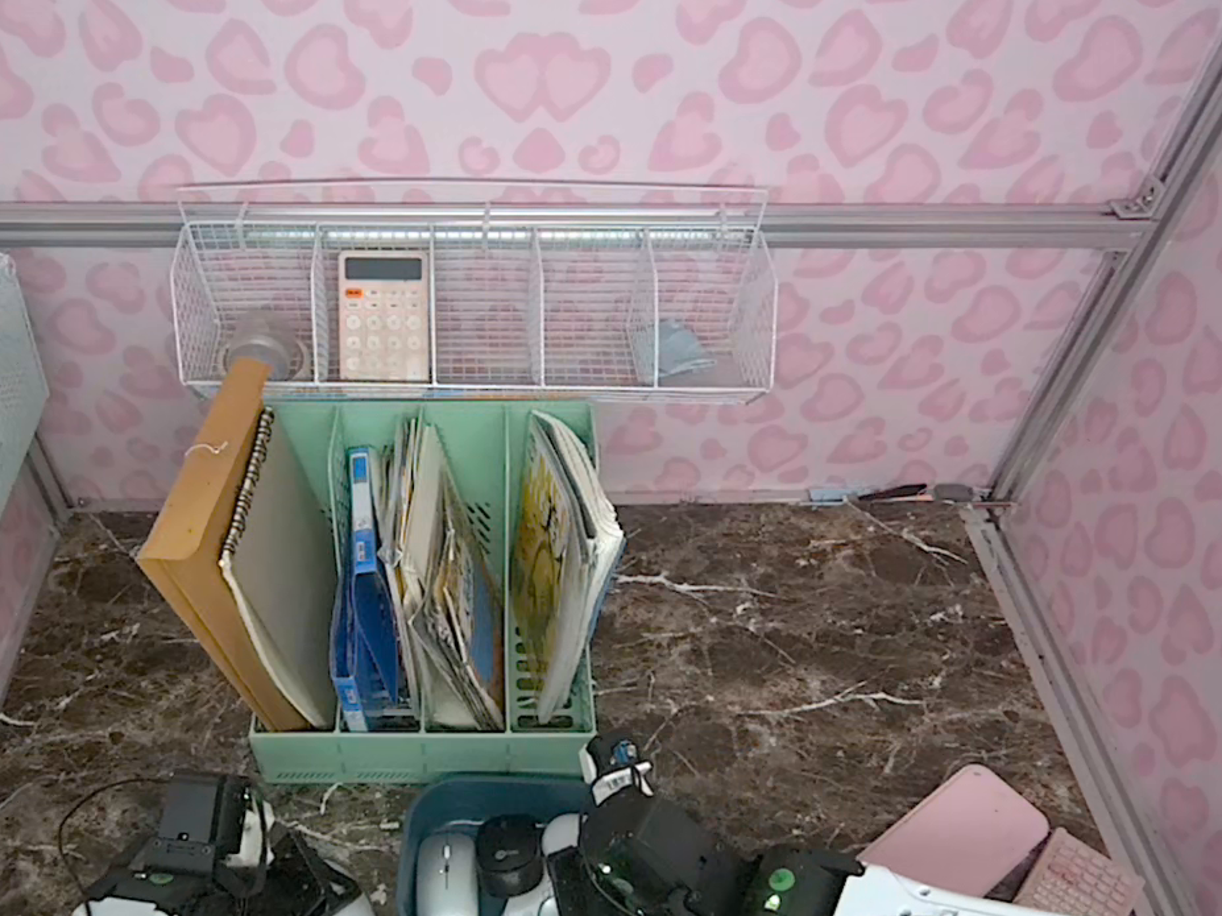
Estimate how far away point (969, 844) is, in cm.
91.8
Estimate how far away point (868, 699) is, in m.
1.05
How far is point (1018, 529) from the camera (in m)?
1.26
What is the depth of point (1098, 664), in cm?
109.8
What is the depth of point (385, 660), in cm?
97.5
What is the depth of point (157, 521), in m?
0.76
